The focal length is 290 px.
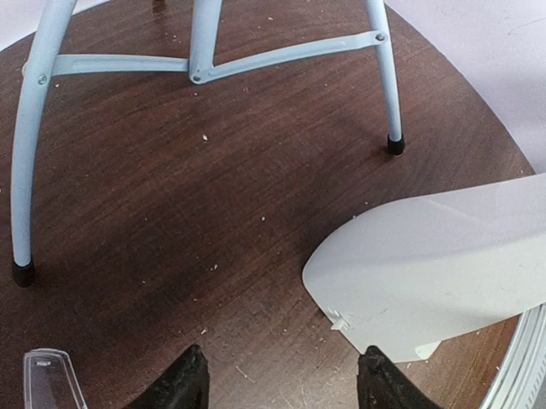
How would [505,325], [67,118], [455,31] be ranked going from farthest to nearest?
[455,31], [505,325], [67,118]

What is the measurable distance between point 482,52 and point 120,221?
0.668 metres

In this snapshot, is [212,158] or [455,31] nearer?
[212,158]

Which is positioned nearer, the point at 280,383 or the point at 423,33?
the point at 280,383

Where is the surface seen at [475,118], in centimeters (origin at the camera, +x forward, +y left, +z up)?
(39.9, -33.7, 16.3)

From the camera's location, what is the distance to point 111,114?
0.734 feet

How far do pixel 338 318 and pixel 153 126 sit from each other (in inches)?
8.80

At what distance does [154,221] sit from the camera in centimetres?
20.6

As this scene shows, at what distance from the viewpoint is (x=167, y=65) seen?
183 millimetres

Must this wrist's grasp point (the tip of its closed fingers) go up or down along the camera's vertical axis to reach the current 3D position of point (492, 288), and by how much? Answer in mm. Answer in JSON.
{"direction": "up", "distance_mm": 20}

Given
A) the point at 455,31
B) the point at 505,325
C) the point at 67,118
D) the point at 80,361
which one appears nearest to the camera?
the point at 80,361

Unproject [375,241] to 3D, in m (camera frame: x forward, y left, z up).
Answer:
(0.163, -0.056, -0.017)

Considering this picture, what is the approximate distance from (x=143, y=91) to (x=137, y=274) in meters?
0.174

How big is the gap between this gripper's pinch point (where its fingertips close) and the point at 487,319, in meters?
0.100

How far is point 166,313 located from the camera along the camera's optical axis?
0.609ft

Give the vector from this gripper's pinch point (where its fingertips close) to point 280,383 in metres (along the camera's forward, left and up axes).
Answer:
(0.096, 0.001, -0.075)

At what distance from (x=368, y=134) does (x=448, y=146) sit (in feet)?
0.458

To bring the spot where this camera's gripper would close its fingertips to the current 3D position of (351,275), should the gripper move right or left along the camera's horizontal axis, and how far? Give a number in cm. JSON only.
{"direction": "right", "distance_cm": 4.2}

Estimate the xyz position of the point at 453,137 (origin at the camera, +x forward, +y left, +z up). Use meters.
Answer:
(0.352, -0.249, 0.109)

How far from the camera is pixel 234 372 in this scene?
184 millimetres

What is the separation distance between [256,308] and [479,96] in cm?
56.2

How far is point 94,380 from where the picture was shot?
0.498ft

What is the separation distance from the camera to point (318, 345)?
0.207m

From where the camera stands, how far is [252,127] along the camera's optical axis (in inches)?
10.19

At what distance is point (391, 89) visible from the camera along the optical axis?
0.211 meters

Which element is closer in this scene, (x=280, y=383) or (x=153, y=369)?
(x=153, y=369)

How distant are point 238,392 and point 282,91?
0.923ft
